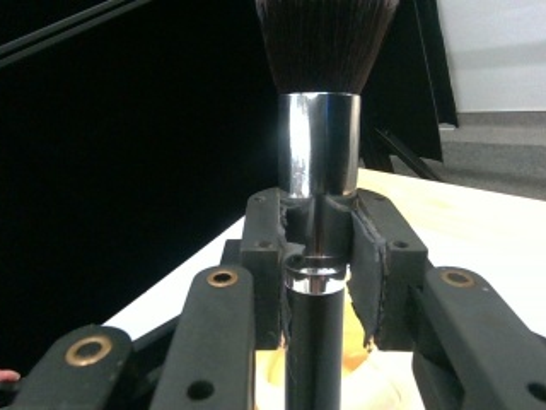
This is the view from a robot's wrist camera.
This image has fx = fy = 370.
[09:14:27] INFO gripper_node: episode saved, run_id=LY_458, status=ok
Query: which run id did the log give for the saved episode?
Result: the run id was LY_458.
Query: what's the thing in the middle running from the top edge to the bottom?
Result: it's a brush with dark bristles and a black and silver handle, like a makeup brush.
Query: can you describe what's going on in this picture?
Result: a black gripper is holding a dark-bristled brush with shiny silver bands, bristles pointing up. behind it there's a pale table with something yellow-orange on it, and a big black panel or cloth fills much of the left side. a bit of grey floor and a light wall show at the upper right.
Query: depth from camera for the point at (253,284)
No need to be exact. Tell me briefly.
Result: 0.07 m, roughly.
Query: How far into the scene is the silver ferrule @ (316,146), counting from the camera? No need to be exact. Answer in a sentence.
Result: I'd say 0.09 m.
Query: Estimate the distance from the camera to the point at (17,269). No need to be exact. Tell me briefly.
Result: 1.01 m from the camera.
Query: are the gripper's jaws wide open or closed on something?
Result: they're closed on something, gripping it from both sides.
